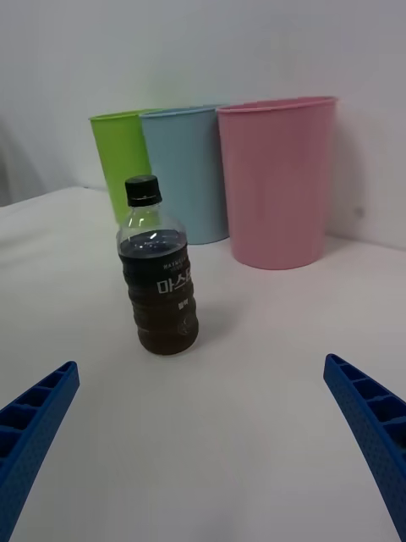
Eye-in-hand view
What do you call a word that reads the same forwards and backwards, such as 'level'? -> A word that reads the same in both directions is called a palindrome.
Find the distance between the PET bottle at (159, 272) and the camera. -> 0.305m.
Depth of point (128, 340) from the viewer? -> 0.388m.
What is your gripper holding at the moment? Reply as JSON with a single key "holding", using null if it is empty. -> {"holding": null}
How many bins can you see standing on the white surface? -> Three bins
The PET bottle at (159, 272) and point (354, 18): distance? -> 0.430m.
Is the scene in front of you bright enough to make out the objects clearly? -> Yes, the scene is lit well enough to make out the objects clearly, though the image is a little soft.
